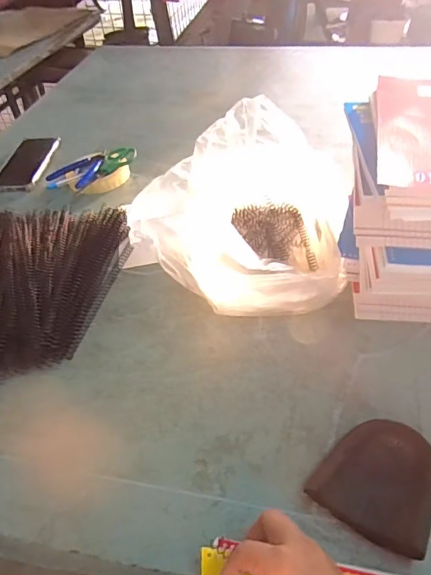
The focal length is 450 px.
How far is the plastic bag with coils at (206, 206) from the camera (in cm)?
59.4
